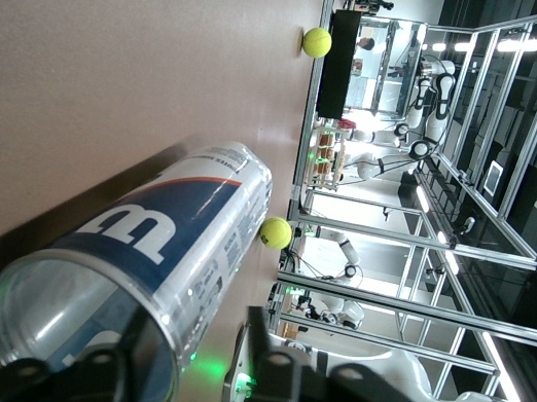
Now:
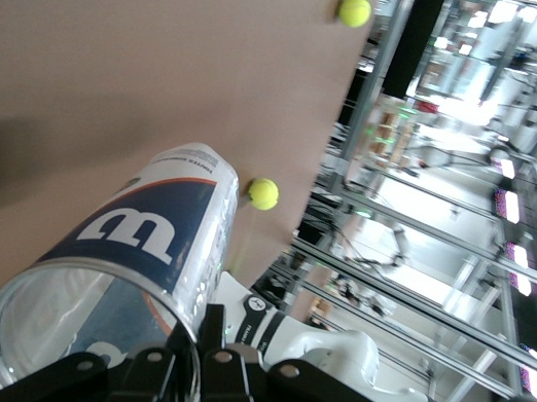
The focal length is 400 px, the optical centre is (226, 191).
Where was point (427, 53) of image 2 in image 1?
[350, 75]
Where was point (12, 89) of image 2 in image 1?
[145, 161]
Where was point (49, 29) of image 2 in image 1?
[170, 84]
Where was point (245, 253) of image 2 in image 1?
[256, 298]
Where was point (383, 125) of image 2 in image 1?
[321, 147]
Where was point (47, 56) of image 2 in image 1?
[168, 116]
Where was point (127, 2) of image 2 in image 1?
[212, 49]
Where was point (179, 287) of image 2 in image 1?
moved
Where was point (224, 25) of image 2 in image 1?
[256, 65]
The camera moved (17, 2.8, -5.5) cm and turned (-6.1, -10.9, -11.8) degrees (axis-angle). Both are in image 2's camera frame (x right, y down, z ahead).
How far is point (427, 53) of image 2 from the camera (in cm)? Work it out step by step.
Match in image 1: (350, 75)
Lens distortion: small
Corrected for the turn = (350, 75) rotated by (6.1, 10.9, 11.8) degrees = (475, 55)
Parallax in x = 475 - 427 = 48 px
Pixels from centre = 475 - 226 = 249 px
Depth = (focal length × move right - pixels from centre × move ahead) / parallax = (400 × 17 - 249 × (-5.5)) / 48 = (6800 - (-1369.5)) / 48 = 8169.5 / 48 = 170.2 cm
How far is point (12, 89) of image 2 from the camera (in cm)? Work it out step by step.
Match in image 1: (145, 161)
Lens distortion: small
Corrected for the turn = (145, 161) rotated by (6.1, 10.9, 11.8) degrees = (233, 111)
Parallax in x = 233 - 12 = 221 px
Pixels from centre = 233 - 226 = 7 px
Depth = (focal length × move right - pixels from centre × move ahead) / parallax = (400 × 17 - 7 × (-5.5)) / 221 = (6800 - (-38.5)) / 221 = 6838.5 / 221 = 30.9 cm
